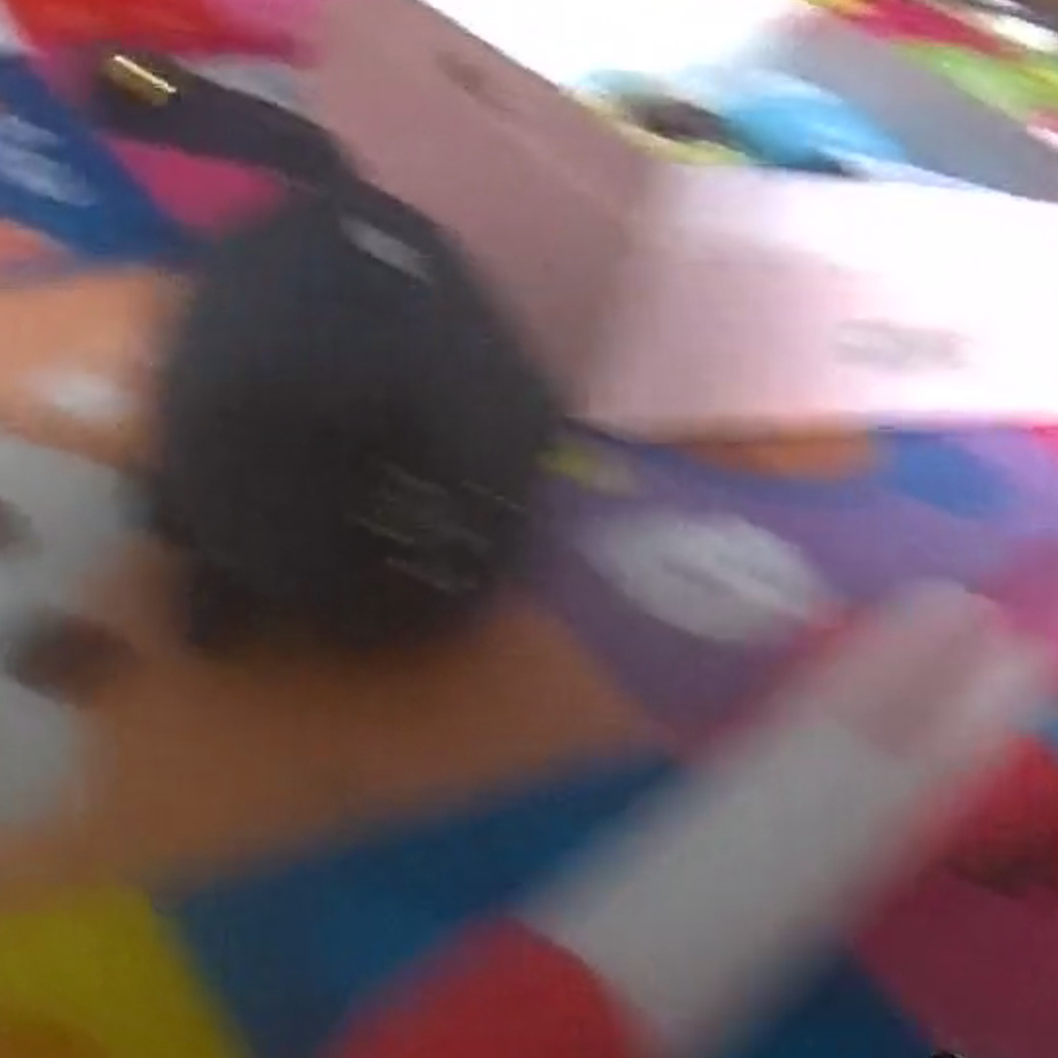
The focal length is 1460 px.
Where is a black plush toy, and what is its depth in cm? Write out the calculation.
Position in the image: (362, 422)
Edge pixels: (166, 362), (500, 318)
Apparent size = sqrt((500 - 166)**2 + (362 - 318)**2) = 337 px
True size ~ 5.5 cm
Distance = focal length * true size / apparent size = 1460 * 5.5 / 337 = 23.8 cm
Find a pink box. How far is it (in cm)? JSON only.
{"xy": [688, 299], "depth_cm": 31.6}
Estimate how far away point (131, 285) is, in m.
0.352
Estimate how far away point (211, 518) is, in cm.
23.5
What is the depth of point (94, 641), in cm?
25.0
